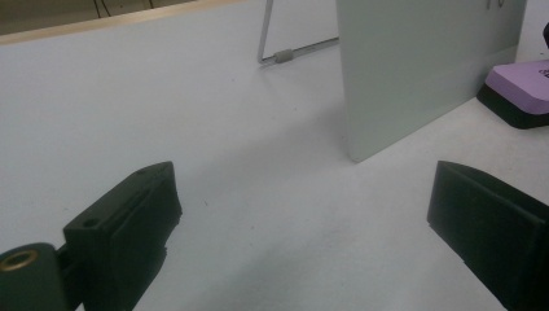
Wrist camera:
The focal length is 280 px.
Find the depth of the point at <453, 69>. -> 21.5 cm.
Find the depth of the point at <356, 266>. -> 14.0 cm.
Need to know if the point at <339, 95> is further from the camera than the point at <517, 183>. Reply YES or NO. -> YES.
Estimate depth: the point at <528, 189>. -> 17.5 cm.
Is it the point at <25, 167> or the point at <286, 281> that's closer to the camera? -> The point at <286, 281>.
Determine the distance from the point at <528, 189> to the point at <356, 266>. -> 12.8 cm.
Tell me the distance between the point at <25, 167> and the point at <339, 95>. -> 23.9 cm.
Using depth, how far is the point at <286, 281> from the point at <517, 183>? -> 16.1 cm.
